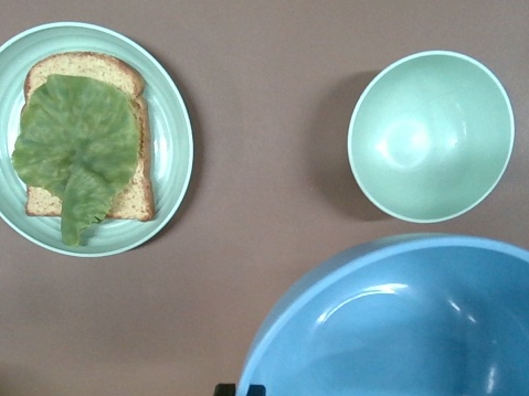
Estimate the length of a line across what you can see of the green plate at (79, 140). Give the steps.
True size: about 20.0 cm
Opposite edges: (79, 23), (79, 256)
Size in pixels = 256 - 23 = 233 px
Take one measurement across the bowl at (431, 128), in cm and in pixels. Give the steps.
True size: about 13.7 cm
Opposite edges: (431, 51), (431, 222)
Size in pixels = 222 - 51 = 171 px
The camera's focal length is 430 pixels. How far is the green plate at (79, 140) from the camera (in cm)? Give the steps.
Depth = focal length * true size / size in pixels = 430 * 20.0 / 233 = 36.9 cm
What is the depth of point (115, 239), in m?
0.405
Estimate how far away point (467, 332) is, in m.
0.185
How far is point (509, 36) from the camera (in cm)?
37.8
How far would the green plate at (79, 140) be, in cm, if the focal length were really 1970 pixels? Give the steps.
Depth = focal length * true size / size in pixels = 1970 * 20.0 / 233 = 169.1 cm
